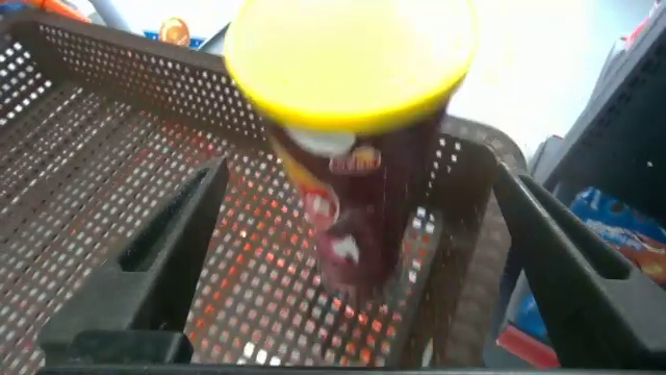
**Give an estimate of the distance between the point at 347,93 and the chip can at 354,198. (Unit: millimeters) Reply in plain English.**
The segment joining the point at 347,93 and the chip can at 354,198 has a length of 41 millimetres.

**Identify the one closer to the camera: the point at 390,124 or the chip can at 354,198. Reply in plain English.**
Of the point at 390,124 and the chip can at 354,198, the camera is closer to the point at 390,124.

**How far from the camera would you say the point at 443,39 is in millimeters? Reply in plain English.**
The range from the camera to the point at 443,39 is 103 millimetres.

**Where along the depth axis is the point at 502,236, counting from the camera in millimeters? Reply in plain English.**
Looking through the camera, the point at 502,236 is about 204 millimetres away.

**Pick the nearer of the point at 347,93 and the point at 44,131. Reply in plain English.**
In the comparison between the point at 347,93 and the point at 44,131, the closer to the camera is the point at 347,93.

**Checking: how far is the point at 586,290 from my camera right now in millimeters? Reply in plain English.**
The range from the camera to the point at 586,290 is 80 millimetres.

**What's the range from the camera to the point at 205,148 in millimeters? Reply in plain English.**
The camera sees the point at 205,148 at a depth of 359 millimetres.

